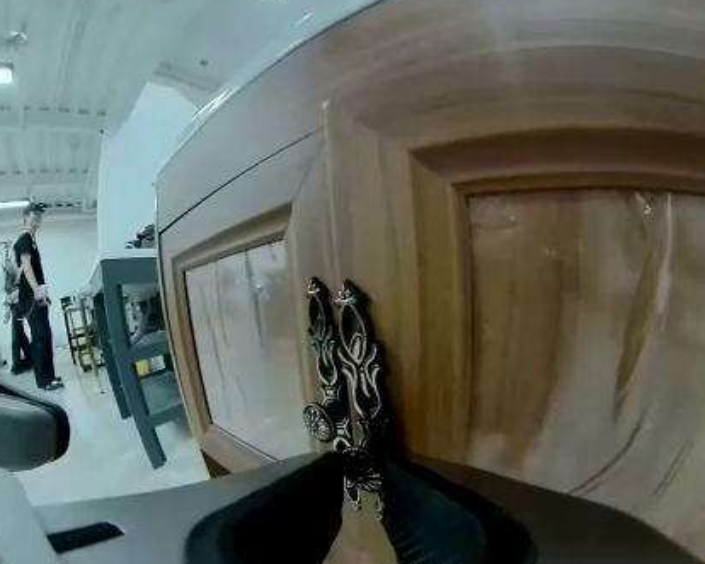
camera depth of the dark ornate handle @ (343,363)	0.112 metres.
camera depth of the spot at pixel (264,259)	0.168 metres.
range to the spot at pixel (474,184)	0.106 metres.
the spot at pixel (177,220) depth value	0.239 metres.
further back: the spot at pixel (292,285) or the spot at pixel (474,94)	The spot at pixel (292,285).
